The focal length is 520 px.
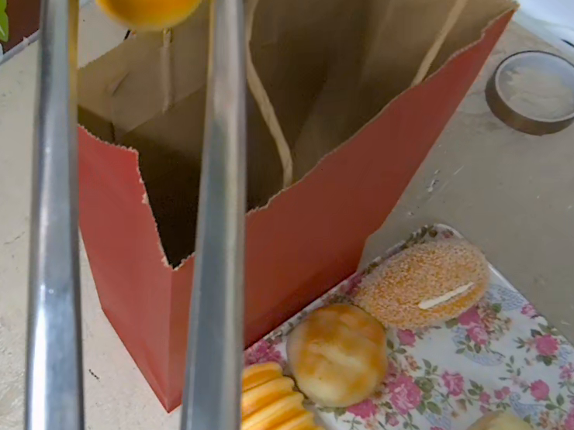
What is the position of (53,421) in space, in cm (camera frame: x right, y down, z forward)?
(-3.3, 2.7, 6.7)

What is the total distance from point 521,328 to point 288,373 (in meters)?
0.203

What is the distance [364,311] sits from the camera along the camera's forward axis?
47.1cm

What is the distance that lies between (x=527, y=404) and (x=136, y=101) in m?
0.395

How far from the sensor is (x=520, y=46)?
693mm

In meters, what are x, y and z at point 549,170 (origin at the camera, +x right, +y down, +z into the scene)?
(0.234, -0.032, 0.615)

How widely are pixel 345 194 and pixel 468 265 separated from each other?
0.646ft

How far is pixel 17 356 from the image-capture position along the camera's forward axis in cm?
42.2

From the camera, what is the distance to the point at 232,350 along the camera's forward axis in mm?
78

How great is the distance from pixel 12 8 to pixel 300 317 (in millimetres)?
492

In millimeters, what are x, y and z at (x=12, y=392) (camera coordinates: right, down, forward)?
(-239, 145, 406)

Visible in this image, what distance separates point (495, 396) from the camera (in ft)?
1.601

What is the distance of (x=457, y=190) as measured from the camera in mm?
588

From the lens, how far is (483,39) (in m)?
0.305

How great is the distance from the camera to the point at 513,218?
1.910 feet

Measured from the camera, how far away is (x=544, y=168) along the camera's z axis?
0.616 meters

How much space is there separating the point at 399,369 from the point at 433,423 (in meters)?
0.046

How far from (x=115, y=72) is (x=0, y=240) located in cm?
29.6
